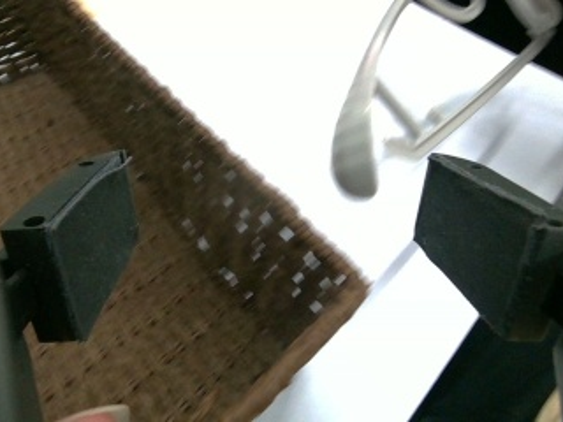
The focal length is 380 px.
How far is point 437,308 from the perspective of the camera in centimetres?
29.5

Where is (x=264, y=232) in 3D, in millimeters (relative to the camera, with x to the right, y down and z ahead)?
(-9, 11, 192)

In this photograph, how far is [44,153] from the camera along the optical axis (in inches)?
11.83

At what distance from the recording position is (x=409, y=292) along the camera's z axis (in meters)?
0.297

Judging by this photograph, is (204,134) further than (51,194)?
Yes

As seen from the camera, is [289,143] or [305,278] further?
[289,143]

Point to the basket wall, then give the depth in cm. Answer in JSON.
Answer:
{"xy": [250, 255], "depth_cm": 21.6}

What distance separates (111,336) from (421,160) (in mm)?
319

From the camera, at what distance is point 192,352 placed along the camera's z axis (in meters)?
0.235

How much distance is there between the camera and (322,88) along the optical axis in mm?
431

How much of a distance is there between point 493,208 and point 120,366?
21.9cm

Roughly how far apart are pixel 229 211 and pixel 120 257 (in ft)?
0.385

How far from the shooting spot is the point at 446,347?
27.8cm

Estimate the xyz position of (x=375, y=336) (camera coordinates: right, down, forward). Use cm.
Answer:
(6.5, 8.8, 27.1)

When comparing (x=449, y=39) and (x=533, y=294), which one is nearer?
(x=533, y=294)

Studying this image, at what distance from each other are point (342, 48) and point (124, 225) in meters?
0.469

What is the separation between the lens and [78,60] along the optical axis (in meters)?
0.280

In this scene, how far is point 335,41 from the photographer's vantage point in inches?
19.87
